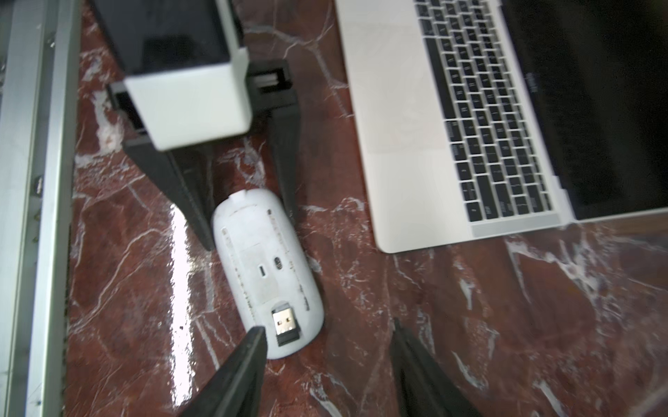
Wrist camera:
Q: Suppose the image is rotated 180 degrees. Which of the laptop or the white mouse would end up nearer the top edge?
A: the white mouse
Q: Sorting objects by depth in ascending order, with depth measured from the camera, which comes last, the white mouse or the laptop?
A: the laptop
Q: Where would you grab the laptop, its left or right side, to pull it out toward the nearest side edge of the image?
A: right
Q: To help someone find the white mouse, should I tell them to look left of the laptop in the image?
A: yes
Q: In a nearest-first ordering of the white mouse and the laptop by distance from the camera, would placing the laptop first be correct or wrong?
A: wrong
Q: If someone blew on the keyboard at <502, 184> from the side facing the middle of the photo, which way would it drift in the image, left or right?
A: right
